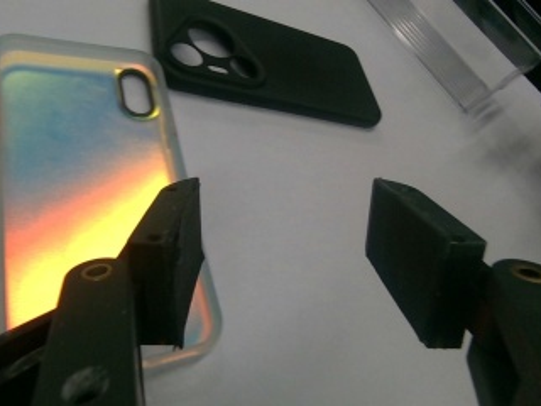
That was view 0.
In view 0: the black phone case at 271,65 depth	23.4 centimeters
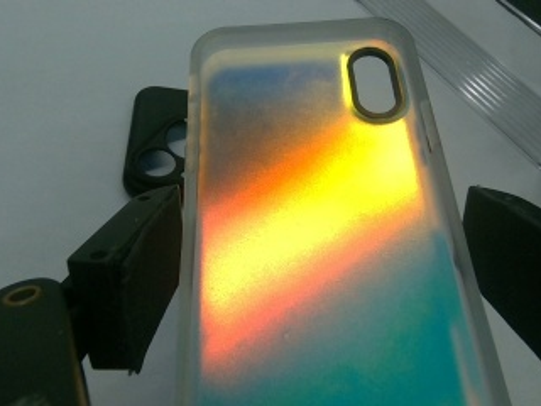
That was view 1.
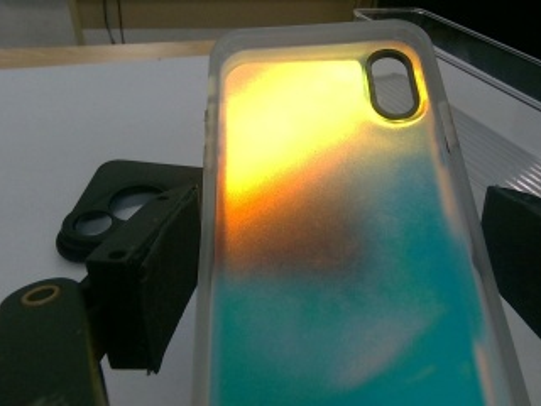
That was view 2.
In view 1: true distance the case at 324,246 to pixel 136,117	15.6 centimeters
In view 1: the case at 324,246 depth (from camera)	8.5 centimeters
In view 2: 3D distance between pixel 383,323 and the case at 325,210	2.9 centimeters
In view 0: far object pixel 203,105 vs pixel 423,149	pixel 423,149
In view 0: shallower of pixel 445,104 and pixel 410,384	pixel 410,384
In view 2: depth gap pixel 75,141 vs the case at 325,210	17.9 centimeters
